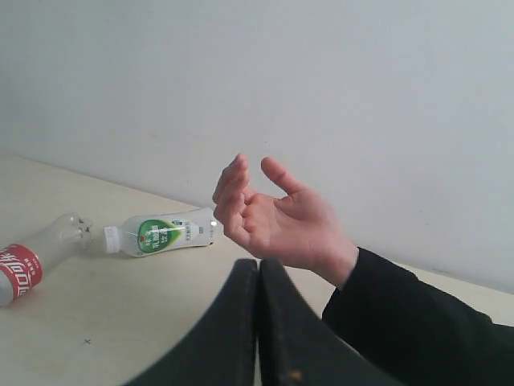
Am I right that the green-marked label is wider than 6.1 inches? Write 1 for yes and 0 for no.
0
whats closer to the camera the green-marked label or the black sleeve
the black sleeve
